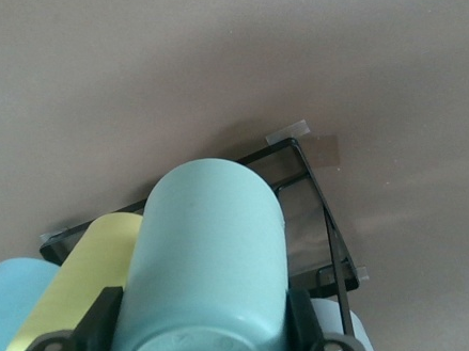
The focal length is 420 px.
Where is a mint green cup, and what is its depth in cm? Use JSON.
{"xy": [198, 346], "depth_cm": 12.1}
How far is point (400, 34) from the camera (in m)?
0.26
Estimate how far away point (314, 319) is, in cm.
13.1
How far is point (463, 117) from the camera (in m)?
0.27
